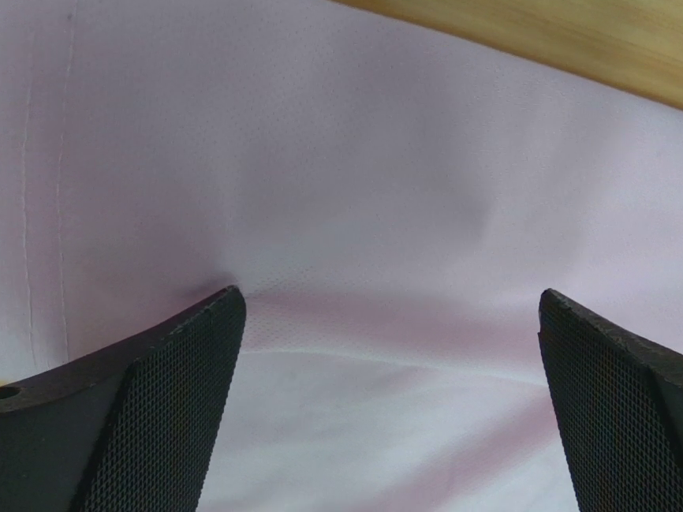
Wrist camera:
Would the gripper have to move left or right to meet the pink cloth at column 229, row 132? Left for the pink cloth at column 229, row 132.
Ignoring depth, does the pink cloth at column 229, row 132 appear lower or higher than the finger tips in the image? In the image, the pink cloth at column 229, row 132 appears higher than the finger tips.
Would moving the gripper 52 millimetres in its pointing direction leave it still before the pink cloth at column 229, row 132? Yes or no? No
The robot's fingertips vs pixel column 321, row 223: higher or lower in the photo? In the photo, the robot's fingertips appear lower than pixel column 321, row 223.
